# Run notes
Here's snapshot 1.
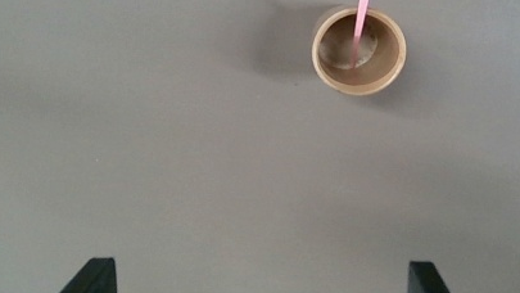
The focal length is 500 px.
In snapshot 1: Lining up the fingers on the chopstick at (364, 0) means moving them 2.6 inches right and 4.1 inches up.
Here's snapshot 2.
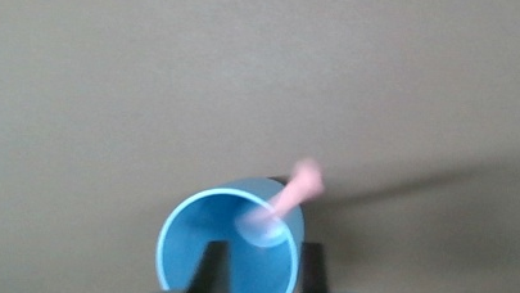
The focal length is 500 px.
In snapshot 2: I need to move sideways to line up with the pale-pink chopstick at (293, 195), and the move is 0.3 inches right.
